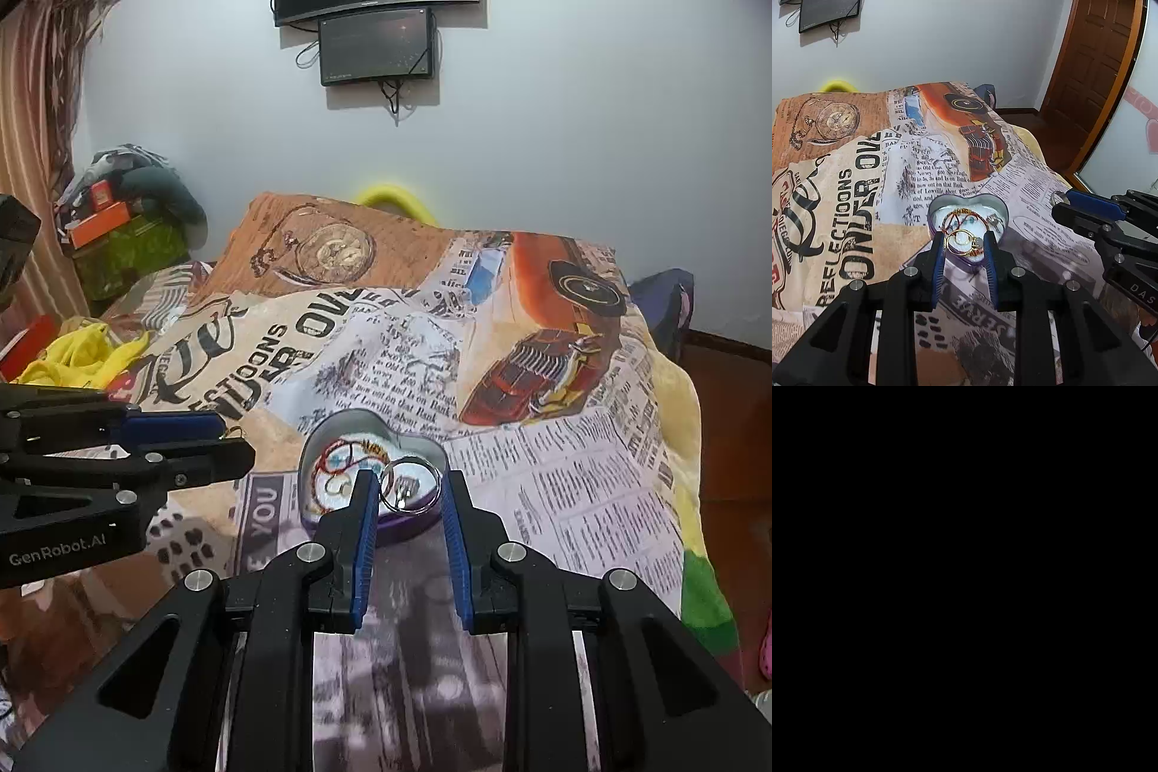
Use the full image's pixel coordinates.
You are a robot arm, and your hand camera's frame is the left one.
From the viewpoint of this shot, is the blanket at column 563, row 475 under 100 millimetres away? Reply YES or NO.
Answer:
NO
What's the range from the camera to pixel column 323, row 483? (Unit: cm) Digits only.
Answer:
22.9
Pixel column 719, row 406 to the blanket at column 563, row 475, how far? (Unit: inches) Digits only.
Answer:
54.9
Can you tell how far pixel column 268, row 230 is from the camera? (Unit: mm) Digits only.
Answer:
601
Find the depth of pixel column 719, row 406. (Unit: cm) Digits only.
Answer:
98.9
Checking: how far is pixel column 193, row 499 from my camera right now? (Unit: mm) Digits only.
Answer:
226
